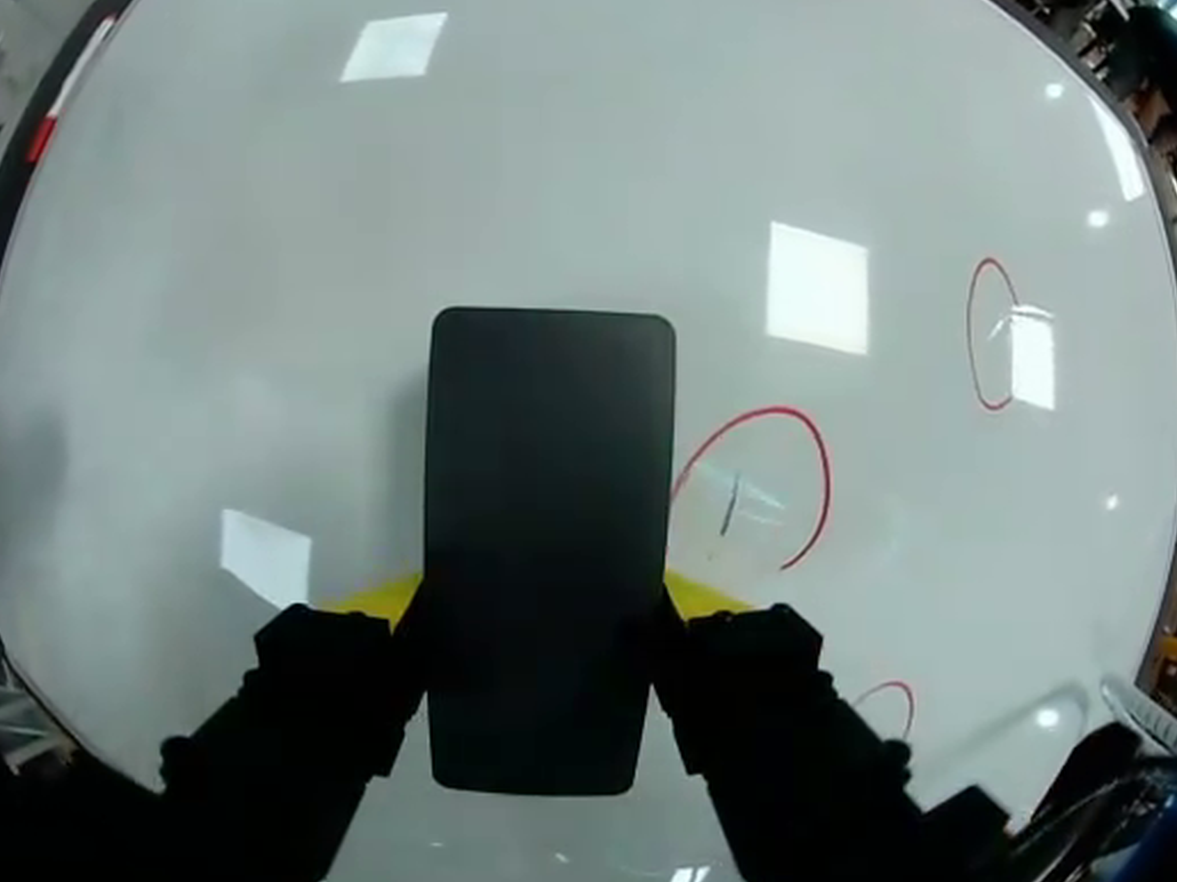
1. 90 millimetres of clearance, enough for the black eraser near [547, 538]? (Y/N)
Y
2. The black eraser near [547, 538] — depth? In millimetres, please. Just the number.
89
